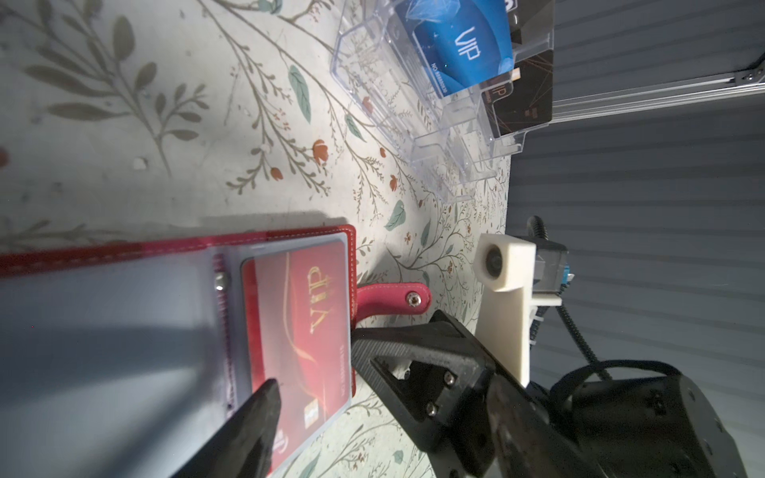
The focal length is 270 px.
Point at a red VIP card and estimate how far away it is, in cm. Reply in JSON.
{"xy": [296, 283], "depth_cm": 11.4}
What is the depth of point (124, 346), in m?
0.078
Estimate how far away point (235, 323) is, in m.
0.100
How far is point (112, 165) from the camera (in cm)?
7.6
